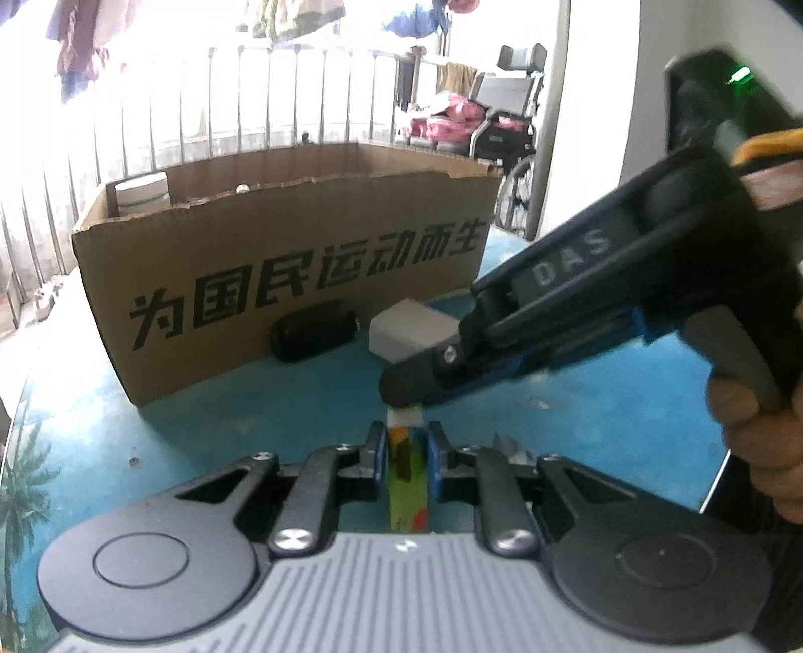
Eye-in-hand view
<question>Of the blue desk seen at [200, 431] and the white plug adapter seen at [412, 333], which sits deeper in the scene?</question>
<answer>white plug adapter</answer>
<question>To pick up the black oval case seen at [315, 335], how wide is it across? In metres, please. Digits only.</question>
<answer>0.032</answer>
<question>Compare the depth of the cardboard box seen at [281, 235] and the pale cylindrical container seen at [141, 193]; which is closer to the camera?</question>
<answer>cardboard box</answer>
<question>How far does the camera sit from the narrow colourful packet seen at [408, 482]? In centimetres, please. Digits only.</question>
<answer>14.0</answer>
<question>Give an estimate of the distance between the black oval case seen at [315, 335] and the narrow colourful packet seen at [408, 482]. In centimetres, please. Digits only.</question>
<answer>12.8</answer>
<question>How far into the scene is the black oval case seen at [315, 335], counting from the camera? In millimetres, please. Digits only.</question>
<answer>237</answer>
